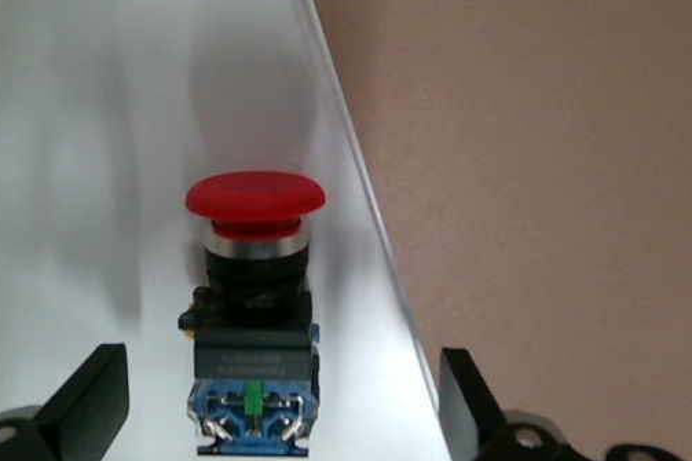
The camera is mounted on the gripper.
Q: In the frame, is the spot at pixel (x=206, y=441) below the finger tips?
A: Yes
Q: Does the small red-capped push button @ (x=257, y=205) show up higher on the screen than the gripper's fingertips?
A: Yes
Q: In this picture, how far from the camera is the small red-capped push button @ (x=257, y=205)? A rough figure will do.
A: 14 cm
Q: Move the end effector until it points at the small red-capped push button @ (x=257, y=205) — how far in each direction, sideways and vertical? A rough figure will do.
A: Left by 1 cm; up by 5 cm
